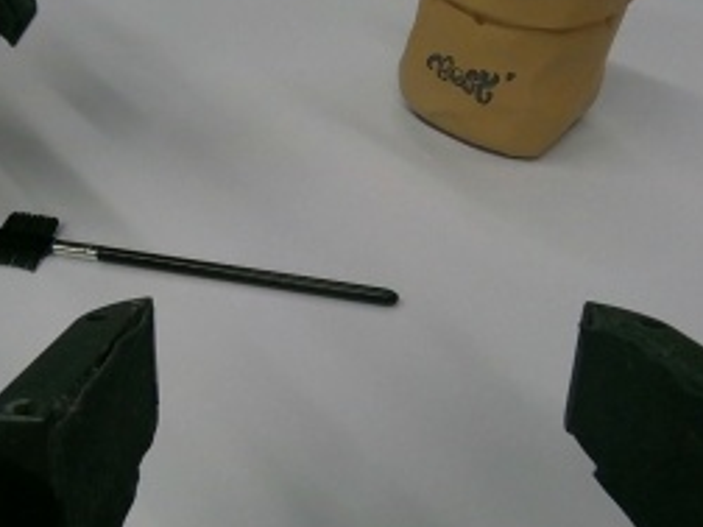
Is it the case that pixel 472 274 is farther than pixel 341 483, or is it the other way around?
pixel 472 274

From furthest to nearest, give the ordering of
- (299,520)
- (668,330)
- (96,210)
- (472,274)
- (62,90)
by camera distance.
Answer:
(62,90), (96,210), (472,274), (299,520), (668,330)

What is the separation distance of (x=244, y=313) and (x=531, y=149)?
0.447ft

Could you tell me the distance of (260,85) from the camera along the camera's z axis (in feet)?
0.99

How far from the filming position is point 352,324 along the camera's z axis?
0.20m

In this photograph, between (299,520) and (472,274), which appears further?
(472,274)

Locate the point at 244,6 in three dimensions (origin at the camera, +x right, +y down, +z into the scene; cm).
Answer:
(-6.4, -15.1, 36.0)

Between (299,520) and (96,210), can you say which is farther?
(96,210)

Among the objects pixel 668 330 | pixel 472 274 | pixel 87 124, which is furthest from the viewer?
pixel 87 124

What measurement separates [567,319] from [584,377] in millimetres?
113

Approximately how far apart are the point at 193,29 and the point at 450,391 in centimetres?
26.1

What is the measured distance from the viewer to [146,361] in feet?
0.29

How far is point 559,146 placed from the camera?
0.877ft

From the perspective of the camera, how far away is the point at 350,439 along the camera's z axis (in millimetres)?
177

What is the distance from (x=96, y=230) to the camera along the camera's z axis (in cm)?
23.7

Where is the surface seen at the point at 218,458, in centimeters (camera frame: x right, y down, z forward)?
(-3.9, 5.7, 17.3)

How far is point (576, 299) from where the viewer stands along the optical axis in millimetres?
211

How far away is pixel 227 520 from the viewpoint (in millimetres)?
161

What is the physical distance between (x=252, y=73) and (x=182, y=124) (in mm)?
51

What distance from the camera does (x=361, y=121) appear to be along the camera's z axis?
281 mm

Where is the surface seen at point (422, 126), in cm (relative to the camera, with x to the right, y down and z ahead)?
(3.1, -6.1, 27.7)

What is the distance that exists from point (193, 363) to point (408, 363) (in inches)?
2.75

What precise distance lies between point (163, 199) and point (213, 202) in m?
0.02
